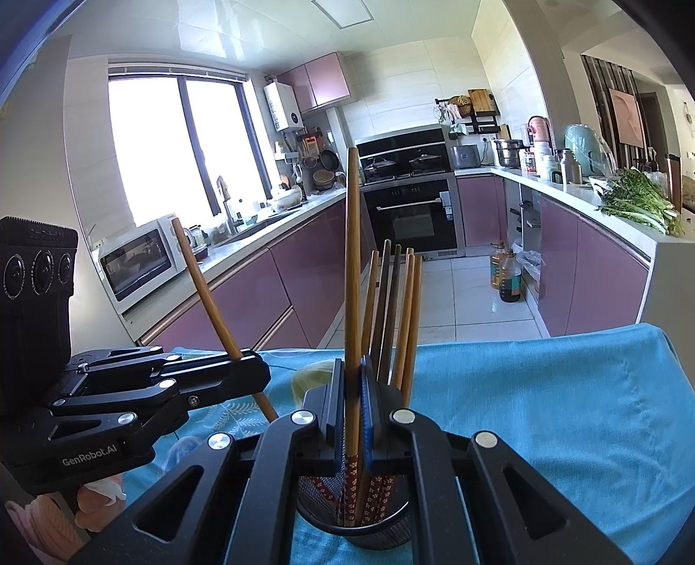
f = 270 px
> What's the distance from my viewpoint to pixel 152,157 in meters?
approx. 1.102 m
> For this image, determine the depth of pixel 392,464. Give it in meters.
approx. 0.062 m
> In this picture, how far from the camera is pixel 165,241 in meters?
approx. 0.814 m
> Depth estimate for pixel 504,214, please. Give it in meters.
approx. 1.928 m
> What's the distance to pixel 426,247 from the camera position in meters?
approx. 2.318 m
> Find the depth of pixel 332,200. Give it in meters.
approx. 1.808 m
> I want to know how far pixel 569,237 is from the camera. Give it in meters.
approx. 0.700 m
